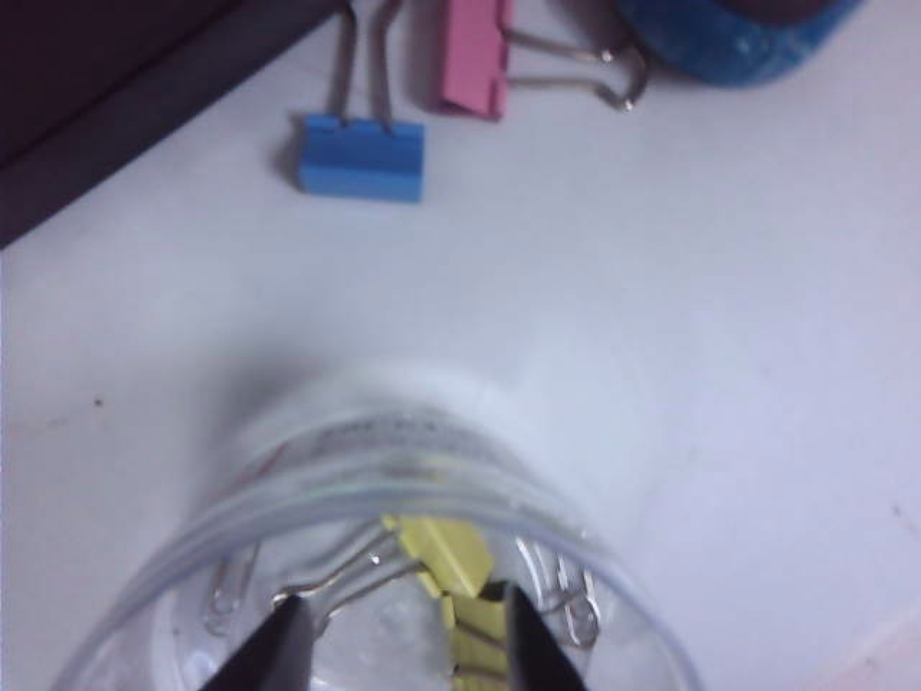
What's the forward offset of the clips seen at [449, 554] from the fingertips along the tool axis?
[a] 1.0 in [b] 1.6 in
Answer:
b
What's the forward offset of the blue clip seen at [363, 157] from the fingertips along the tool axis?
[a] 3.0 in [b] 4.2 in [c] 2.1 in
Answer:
a
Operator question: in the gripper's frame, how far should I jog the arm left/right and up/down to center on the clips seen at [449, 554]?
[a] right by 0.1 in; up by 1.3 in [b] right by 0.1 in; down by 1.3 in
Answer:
b
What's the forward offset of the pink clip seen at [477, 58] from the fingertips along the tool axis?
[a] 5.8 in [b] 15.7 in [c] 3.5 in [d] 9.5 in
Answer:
c
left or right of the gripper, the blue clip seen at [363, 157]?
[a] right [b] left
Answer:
b
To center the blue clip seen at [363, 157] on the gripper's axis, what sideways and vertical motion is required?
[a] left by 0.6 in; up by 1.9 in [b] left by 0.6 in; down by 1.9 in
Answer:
a
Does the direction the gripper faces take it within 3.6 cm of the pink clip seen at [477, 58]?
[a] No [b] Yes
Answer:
a
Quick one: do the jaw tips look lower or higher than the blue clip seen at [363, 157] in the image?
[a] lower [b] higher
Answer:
a
